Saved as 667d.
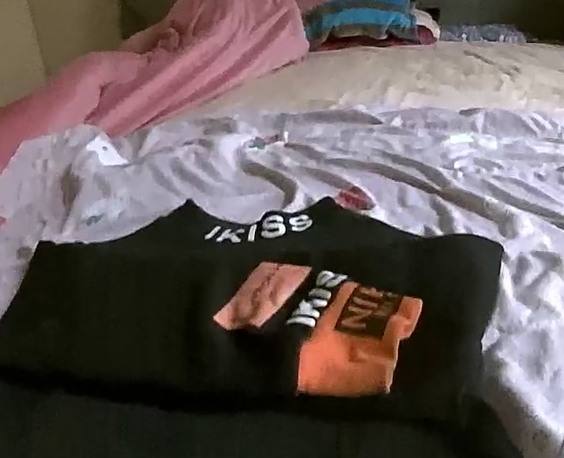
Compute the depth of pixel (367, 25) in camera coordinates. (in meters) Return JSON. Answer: {"estimate_m": 1.564}
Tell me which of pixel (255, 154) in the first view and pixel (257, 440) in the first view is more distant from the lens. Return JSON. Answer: {"estimate": "pixel (255, 154) in the first view"}
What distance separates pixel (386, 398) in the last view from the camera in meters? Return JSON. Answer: {"estimate_m": 0.224}
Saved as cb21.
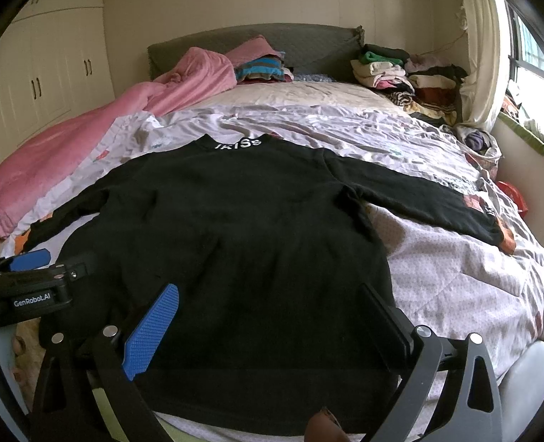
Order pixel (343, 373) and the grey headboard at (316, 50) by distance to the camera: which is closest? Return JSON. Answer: {"estimate": "pixel (343, 373)"}
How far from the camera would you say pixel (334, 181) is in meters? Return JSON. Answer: {"estimate_m": 0.301}
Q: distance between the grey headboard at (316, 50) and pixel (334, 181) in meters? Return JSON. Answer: {"estimate_m": 1.945}
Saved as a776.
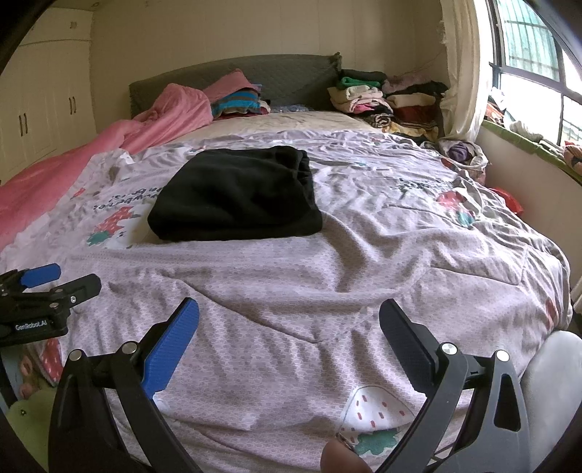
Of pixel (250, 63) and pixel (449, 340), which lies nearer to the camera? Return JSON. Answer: {"estimate": "pixel (449, 340)"}
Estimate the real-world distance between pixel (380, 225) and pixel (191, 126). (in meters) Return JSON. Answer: {"estimate_m": 1.334}
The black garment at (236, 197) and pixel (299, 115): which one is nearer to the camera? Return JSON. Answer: {"estimate": "black garment at (236, 197)"}
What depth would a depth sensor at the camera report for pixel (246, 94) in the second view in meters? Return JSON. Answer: {"estimate_m": 1.079}
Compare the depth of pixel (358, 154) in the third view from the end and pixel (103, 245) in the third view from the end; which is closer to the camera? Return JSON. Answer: {"estimate": "pixel (103, 245) in the third view from the end"}
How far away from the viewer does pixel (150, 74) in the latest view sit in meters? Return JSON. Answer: {"estimate_m": 1.527}
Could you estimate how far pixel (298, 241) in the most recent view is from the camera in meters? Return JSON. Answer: {"estimate_m": 0.233}
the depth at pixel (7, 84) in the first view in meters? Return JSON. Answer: {"estimate_m": 2.393}
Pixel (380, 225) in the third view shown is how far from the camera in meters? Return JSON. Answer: {"estimate_m": 0.237}
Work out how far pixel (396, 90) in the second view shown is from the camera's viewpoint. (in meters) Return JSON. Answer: {"estimate_m": 1.235}
